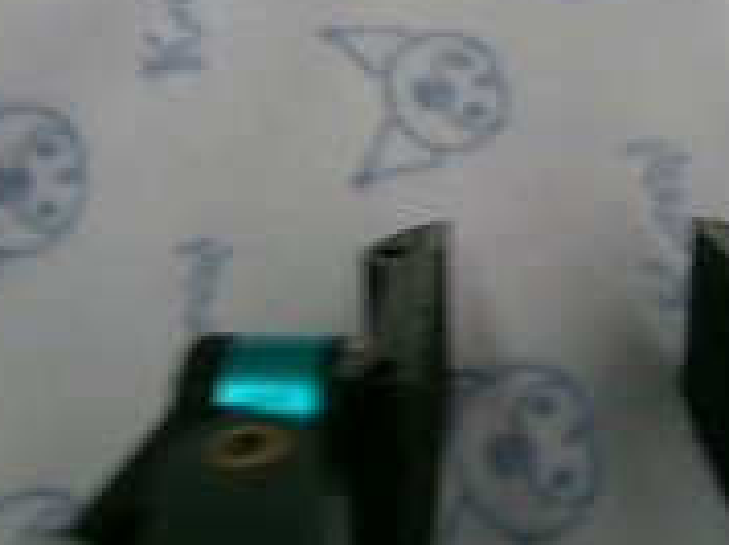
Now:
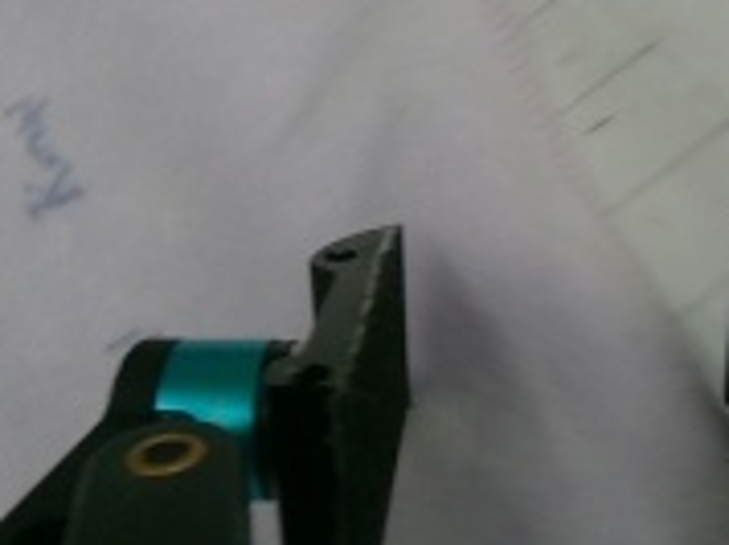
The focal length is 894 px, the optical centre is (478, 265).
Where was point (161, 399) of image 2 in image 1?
on the gripper
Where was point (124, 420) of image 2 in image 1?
on the gripper
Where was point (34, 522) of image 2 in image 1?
on the gripper
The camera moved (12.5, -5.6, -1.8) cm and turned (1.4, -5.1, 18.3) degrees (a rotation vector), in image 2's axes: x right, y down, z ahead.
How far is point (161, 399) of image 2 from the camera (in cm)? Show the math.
Same point in image 1: it moves with the camera, so can't triangulate
Estimated depth ≈ 7.7 cm
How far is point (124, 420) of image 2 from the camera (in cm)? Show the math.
Same point in image 1: it moves with the camera, so can't triangulate
Estimated depth ≈ 7.6 cm
